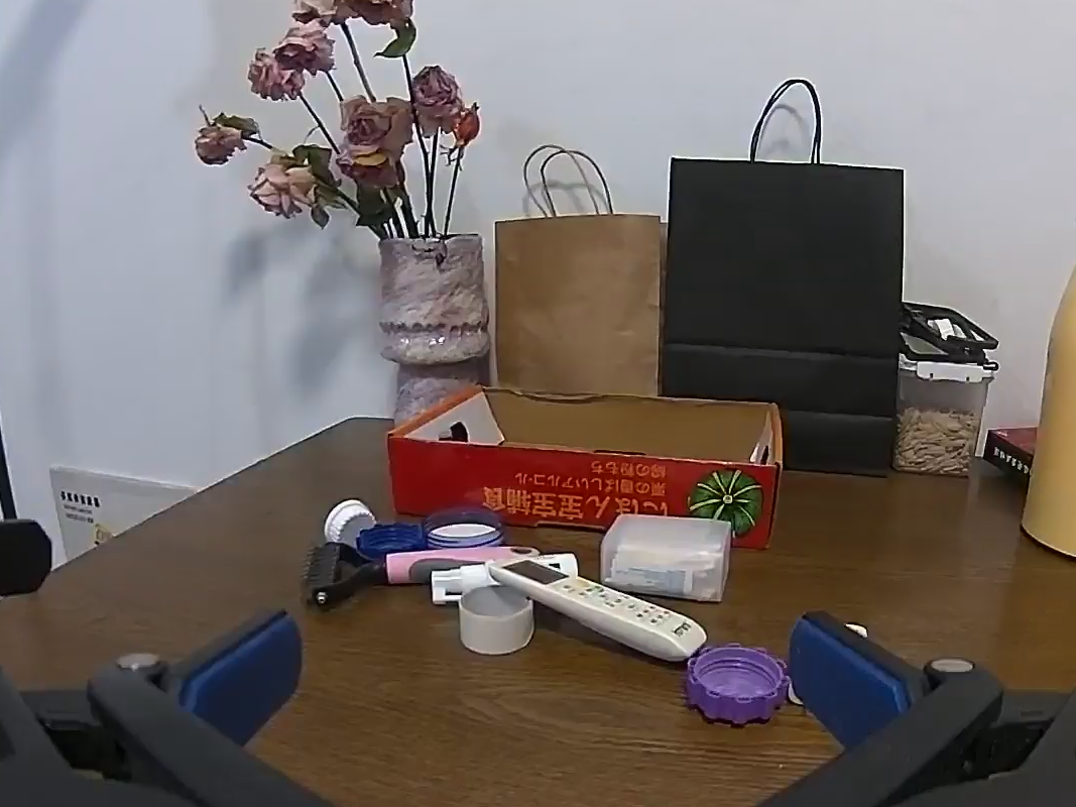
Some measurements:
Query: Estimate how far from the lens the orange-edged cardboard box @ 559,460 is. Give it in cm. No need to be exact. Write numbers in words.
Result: sixty-one centimetres
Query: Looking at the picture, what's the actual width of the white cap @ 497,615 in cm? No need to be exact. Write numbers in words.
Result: four centimetres
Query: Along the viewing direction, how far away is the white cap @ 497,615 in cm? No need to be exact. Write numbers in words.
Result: forty-three centimetres
